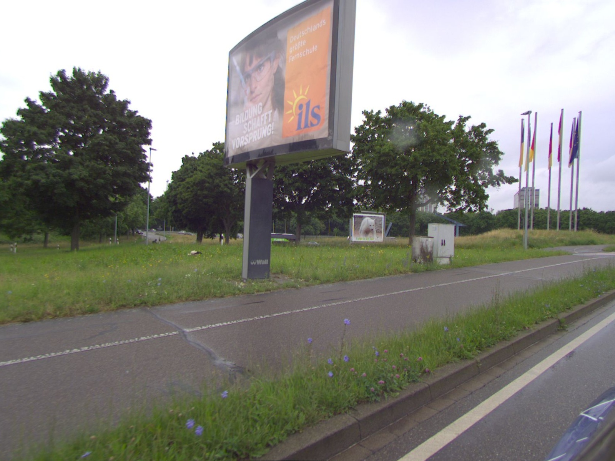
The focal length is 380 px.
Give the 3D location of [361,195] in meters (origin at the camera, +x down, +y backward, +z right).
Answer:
(-3.48, -39.37, 5.44)

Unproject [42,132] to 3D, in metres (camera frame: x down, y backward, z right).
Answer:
(-6.99, -27.20, -19.68)

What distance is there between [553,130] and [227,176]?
195 feet

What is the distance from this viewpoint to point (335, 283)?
8.51 metres

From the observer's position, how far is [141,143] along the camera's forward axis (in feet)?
105

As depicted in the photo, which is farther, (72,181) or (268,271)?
(72,181)

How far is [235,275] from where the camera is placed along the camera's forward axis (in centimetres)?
889

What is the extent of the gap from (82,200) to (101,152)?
147 inches

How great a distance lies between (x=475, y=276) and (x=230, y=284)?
7026mm

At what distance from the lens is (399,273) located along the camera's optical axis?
1057 cm

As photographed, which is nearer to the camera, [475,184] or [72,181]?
[72,181]

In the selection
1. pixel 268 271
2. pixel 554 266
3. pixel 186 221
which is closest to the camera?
pixel 268 271

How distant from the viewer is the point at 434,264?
39.5 feet

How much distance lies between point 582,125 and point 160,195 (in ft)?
225

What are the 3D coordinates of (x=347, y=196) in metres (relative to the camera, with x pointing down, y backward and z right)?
(-3.11, -36.13, 3.75)

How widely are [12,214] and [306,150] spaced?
54857 millimetres

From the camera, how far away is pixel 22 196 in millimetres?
26303

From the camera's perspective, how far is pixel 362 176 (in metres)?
35.3

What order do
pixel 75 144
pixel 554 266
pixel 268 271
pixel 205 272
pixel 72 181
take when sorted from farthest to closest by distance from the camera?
pixel 75 144 → pixel 72 181 → pixel 554 266 → pixel 268 271 → pixel 205 272

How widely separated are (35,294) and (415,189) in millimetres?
34478

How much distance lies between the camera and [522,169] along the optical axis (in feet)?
222

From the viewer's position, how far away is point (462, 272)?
11.1 meters

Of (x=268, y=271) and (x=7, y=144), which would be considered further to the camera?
(x=7, y=144)
